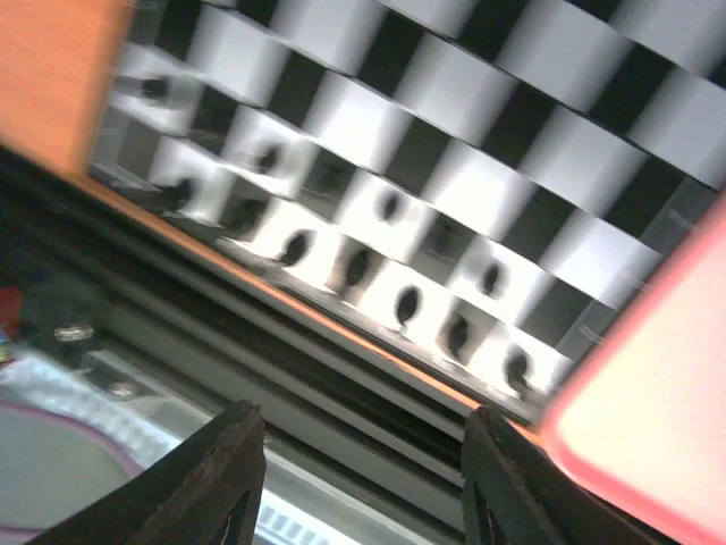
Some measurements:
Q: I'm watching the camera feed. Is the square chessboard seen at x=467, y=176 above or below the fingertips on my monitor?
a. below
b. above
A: b
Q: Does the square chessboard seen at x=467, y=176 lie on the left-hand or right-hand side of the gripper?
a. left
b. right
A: b
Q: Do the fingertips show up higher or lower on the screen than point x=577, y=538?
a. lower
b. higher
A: b
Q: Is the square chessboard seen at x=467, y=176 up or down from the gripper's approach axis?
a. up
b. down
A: a
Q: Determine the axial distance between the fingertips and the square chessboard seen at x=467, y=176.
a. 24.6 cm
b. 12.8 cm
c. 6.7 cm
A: b
